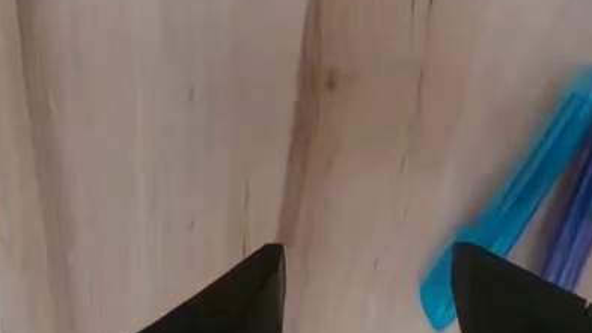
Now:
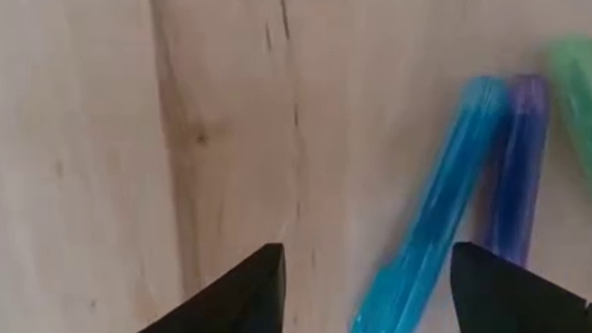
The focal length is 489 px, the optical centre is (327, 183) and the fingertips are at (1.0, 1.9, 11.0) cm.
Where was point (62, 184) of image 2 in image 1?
[191, 110]
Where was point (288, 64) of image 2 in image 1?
[425, 28]
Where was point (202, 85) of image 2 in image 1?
[343, 35]
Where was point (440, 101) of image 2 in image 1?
[552, 83]
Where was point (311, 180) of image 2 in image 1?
[420, 136]
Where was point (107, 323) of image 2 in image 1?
[203, 246]
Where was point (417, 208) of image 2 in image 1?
[510, 176]
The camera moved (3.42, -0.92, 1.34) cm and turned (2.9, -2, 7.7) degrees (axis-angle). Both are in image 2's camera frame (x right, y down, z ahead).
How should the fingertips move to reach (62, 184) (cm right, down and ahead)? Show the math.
Same point in image 1: (191, 110)
Lens distortion: small
Without the rotation = (191, 110) rotated by (-2.9, 2, -7.7) degrees = (203, 153)
Disparity in x = 203 - 62 = 141 px
Pixels from centre = 203 - 327 = -124 px
Depth = (focal length * move right - pixels from centre * move ahead) / disparity = (489 * 3.42 - (-124) * 1.34) / 141 = (1672.38 - (-166.16)) / 141 = 1838.54 / 141 = 13.0 cm
Right of the camera = (x - centre x) * depth / focal length = (62 - 327) * 13.0 / 489 = -7.0 cm
Down from the camera = (y - centre y) * depth / focal length = (184 - 183) * 13.0 / 489 = 0.0 cm
From the fingertips = (right, down, depth) - fingertips = (-7.0, 0.0, 13.0) - (1.0, 1.9, 11.0) = (-8.0, -1.9, 2.0) cm
Between the fingers? no
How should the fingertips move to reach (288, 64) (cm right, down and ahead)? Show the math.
Same point in image 1: (425, 28)
Lens distortion: small
Without the rotation = (425, 28) rotated by (-2.9, 2, -7.7) degrees = (421, 41)
Disparity in x = 421 - 288 = 133 px
Pixels from centre = 421 - 327 = 94 px
Depth = (focal length * move right - pixels from centre * move ahead) / disparity = (489 * 3.42 - 94 * 1.34) / 133 = (1672.38 - 125.96) / 133 = 1546.42 / 133 = 11.6 cm
Right of the camera = (x - centre x) * depth / focal length = (288 - 327) * 11.6 / 489 = -0.9 cm
Down from the camera = (y - centre y) * depth / focal length = (64 - 183) * 11.6 / 489 = -2.8 cm
From the fingertips = (right, down, depth) - fingertips = (-0.9, -2.8, 11.6) - (1.0, 1.9, 11.0) = (-1.9, -4.7, 0.6) cm
Between the fingers? no
